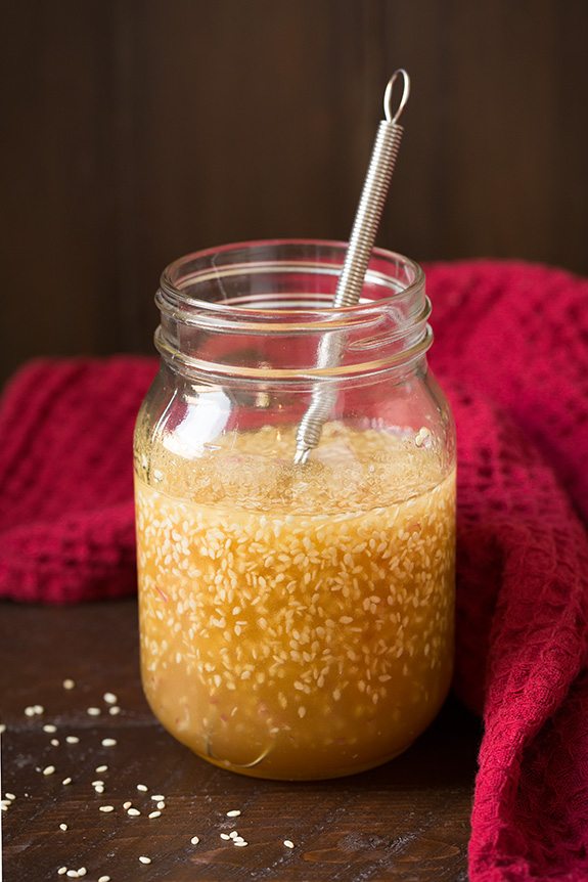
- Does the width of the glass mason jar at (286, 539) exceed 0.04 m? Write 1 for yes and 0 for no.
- 1
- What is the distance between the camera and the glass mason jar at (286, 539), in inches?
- 18.3 in
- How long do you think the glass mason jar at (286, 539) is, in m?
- 0.136 m
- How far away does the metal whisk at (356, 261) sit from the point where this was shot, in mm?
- 477 mm
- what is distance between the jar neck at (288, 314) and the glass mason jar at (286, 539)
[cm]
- 5.5 cm
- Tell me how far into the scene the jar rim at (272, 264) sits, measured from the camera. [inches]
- 20.5 in
